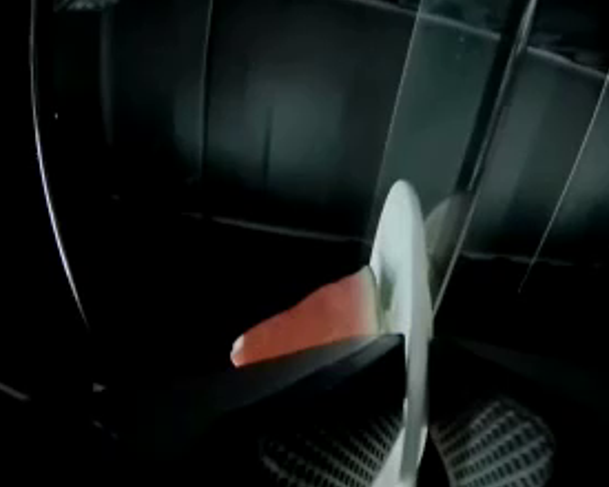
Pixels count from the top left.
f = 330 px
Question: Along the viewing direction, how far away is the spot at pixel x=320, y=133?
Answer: I'd say 34.8 centimetres.

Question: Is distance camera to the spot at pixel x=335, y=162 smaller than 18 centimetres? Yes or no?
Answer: no

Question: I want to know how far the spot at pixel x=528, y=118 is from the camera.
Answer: 29.6 centimetres or so.

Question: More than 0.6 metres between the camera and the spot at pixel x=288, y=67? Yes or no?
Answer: no

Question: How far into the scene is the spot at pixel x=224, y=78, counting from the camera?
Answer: Estimated at 33.0 centimetres.

